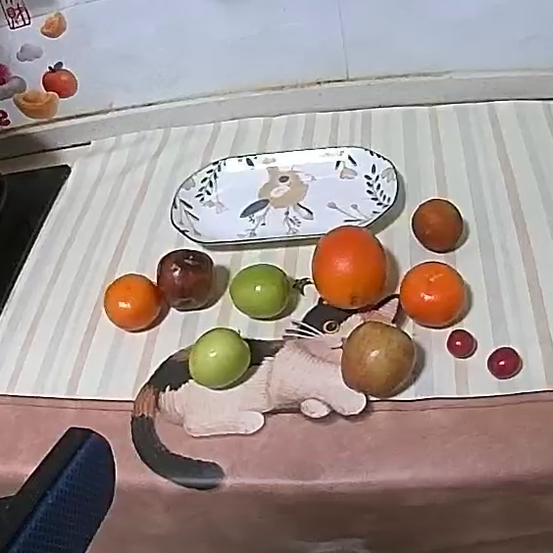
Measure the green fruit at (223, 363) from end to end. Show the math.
Actual span ≈ 5.4 cm
Opposite edges: (198, 338), (240, 380)
Span in pixels = √((240 - 198)² + (380 - 338)²) = 59 px
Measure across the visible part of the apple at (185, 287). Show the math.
Actual span ≈ 6.3 cm
Opposite edges: (185, 249), (185, 310)
Span in pixels = 310 - 249 = 61 px
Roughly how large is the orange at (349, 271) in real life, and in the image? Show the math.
Actual span ≈ 8.1 cm
Opposite edges: (349, 226), (349, 309)
Span in pixels = 309 - 226 = 83 px
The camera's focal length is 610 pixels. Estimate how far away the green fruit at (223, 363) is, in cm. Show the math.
Depth = focal length · actual span / span in pixels = 610 · 5.4 / 59 = 55.8 cm
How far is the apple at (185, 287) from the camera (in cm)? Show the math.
Depth = focal length · actual span / span in pixels = 610 · 6.3 / 61 = 63.0 cm
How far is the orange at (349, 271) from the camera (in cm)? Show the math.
Depth = focal length · actual span / span in pixels = 610 · 8.1 / 83 = 59.5 cm
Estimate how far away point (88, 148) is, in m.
0.88
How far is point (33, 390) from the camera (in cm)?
57.4
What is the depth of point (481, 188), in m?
0.72
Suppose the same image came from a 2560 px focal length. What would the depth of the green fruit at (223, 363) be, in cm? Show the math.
Depth = focal length · actual span / span in pixels = 2560 · 5.4 / 59 = 234.3 cm
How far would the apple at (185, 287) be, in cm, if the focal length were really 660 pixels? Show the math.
Depth = focal length · actual span / span in pixels = 660 · 6.3 / 61 = 68.2 cm
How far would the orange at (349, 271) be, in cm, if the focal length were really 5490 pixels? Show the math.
Depth = focal length · actual span / span in pixels = 5490 · 8.1 / 83 = 535.8 cm
